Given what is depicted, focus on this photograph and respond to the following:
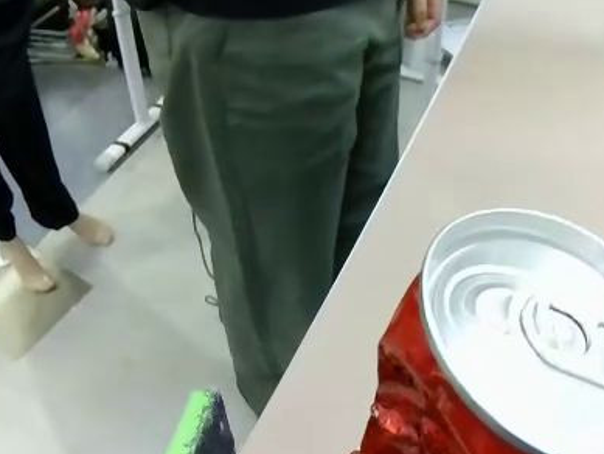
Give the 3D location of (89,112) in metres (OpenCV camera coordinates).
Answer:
(-0.812, -0.442, 2.026)

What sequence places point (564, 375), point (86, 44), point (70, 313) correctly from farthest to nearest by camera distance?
1. point (86, 44)
2. point (70, 313)
3. point (564, 375)

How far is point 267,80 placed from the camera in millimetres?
470

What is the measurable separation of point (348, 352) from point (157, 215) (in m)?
1.447

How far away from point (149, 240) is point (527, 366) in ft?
4.980

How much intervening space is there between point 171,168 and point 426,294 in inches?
68.66

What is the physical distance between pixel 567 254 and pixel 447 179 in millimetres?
209

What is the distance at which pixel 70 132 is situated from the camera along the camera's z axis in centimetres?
192.7

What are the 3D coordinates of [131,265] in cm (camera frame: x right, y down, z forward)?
(-45.5, 10.0, 145.4)

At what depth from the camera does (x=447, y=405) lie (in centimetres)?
7.4

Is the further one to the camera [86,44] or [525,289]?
[86,44]

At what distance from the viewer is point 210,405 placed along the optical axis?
0.405ft

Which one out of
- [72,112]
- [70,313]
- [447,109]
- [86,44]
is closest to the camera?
[447,109]

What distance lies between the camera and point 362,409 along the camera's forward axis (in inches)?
7.89

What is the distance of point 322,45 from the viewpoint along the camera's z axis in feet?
1.506

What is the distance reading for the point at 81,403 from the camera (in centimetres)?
114.8

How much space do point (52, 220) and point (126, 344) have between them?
401 millimetres

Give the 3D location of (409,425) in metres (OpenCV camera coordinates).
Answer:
(0.017, 0.031, 0.084)

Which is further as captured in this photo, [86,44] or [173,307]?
[86,44]

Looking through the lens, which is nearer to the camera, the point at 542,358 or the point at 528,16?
the point at 542,358

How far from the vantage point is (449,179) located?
11.67 inches

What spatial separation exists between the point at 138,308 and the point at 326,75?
3.375 ft

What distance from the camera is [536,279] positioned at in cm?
8.8
